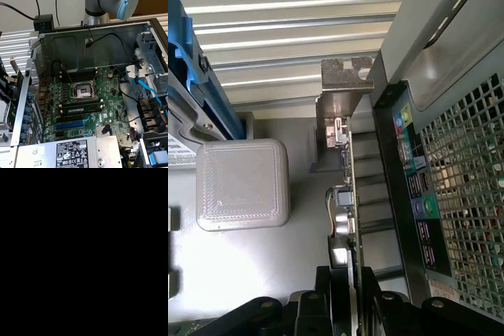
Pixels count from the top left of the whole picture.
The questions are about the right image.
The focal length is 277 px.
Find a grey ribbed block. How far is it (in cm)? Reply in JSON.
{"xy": [244, 182], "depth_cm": 8.5}
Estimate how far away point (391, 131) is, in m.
0.23
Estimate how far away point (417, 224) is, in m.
0.21
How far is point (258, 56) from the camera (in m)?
0.25
